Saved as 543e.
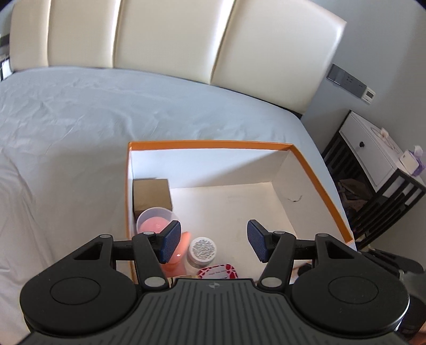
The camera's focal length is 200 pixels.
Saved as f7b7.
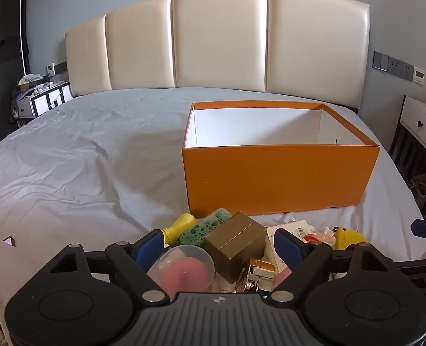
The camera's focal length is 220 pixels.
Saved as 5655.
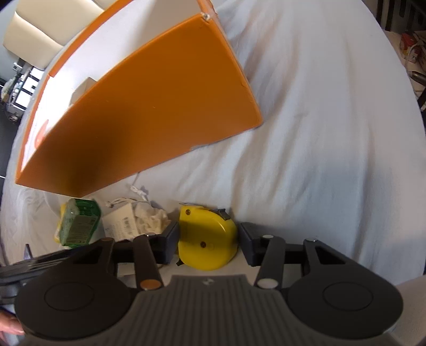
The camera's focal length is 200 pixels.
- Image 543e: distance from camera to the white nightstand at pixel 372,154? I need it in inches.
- 25.9 in.
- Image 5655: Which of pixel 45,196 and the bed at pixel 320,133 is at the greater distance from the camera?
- Pixel 45,196.
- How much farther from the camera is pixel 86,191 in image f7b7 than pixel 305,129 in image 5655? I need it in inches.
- 9.5 in.
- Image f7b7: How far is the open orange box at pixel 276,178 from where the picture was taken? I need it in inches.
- 11.3 in.
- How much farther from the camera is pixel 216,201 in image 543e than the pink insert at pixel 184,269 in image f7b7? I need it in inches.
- 6.7 in.
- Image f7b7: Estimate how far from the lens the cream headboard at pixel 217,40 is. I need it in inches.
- 35.1 in.
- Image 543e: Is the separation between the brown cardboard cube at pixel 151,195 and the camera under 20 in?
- Yes.
